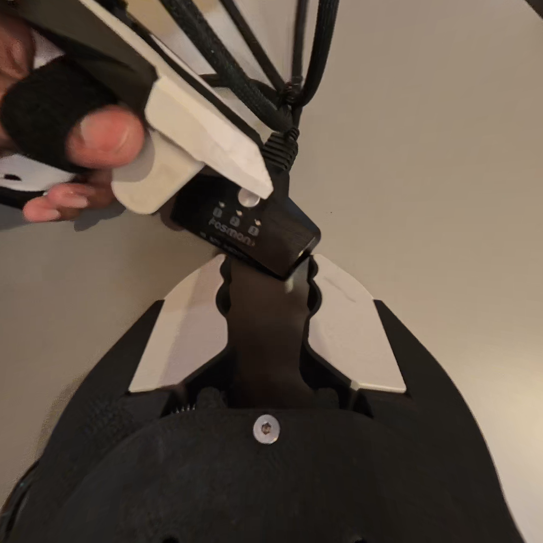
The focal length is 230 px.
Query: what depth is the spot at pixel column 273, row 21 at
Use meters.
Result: Roughly 0.193 m from the viewpoint.
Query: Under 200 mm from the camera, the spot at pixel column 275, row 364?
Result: Yes.
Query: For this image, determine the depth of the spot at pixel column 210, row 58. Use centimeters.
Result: About 9.5 cm.
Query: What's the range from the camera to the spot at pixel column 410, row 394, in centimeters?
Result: It's 6.0 cm away.
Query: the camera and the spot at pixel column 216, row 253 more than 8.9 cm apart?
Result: Yes.
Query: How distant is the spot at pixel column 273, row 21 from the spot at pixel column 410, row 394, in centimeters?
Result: Roughly 28.1 cm in a straight line.
